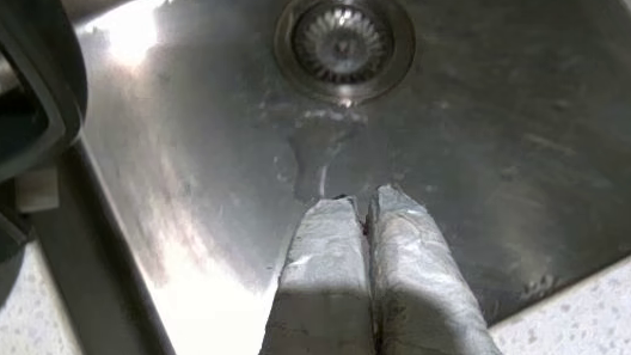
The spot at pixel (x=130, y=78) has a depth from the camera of 0.636 meters.
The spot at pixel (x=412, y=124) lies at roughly 0.633 meters from the camera.
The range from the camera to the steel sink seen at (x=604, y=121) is 0.638 meters.
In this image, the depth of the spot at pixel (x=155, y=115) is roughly 0.625 meters.
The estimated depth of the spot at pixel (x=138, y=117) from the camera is 0.622 meters.
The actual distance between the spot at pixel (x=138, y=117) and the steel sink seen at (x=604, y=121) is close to 0.374 meters.
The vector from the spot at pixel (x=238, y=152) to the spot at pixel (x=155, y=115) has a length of 0.073 meters.
